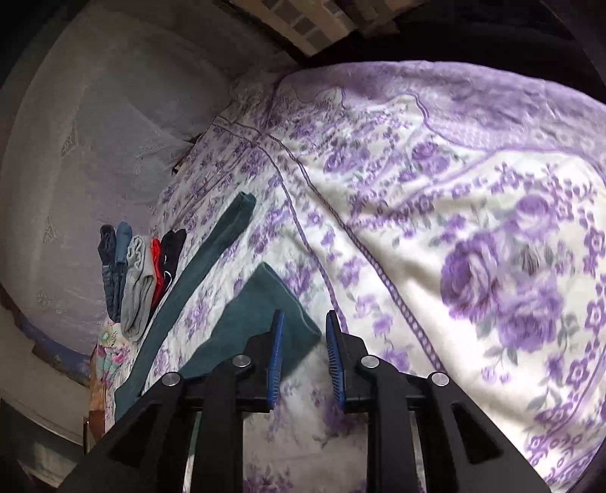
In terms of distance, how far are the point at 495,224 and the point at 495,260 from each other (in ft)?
0.064

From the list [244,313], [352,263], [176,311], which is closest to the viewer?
[352,263]

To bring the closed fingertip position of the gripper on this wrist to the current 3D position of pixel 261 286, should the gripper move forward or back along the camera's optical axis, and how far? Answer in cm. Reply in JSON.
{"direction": "forward", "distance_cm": 6.9}

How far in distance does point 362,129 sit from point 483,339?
22.0 centimetres

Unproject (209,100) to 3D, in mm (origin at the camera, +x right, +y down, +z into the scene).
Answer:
(-302, -499, 568)

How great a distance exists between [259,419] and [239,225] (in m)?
0.250

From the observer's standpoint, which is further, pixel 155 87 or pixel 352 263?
pixel 155 87

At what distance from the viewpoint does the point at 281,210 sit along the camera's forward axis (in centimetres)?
25.1

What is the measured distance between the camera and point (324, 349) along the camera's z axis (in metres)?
0.128

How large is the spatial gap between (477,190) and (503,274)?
5.2cm

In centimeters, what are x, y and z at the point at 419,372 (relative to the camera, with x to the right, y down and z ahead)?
(5.1, 5.0, 8.5)

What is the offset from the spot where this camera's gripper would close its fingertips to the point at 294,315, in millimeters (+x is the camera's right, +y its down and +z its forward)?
(-8, 2, 26)

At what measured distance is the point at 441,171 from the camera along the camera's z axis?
12.2 centimetres

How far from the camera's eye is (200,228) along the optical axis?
48.0 centimetres

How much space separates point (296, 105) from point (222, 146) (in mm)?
265

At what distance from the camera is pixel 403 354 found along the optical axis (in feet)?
0.312

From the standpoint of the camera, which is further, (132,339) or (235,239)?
(132,339)

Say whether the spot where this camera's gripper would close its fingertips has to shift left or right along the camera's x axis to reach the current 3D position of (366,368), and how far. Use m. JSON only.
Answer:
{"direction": "right", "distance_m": 0.020}

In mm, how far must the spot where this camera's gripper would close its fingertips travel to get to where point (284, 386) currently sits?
47

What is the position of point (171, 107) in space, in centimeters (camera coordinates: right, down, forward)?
(-42.2, -47.7, 53.3)

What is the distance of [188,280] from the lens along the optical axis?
354mm

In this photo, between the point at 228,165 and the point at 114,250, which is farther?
the point at 228,165

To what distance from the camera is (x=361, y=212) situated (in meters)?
0.157

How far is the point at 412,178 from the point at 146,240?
59.5 centimetres

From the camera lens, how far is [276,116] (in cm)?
47.6

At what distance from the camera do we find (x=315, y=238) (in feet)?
0.600

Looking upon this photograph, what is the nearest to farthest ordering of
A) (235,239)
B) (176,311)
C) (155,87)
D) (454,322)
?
1. (454,322)
2. (235,239)
3. (176,311)
4. (155,87)
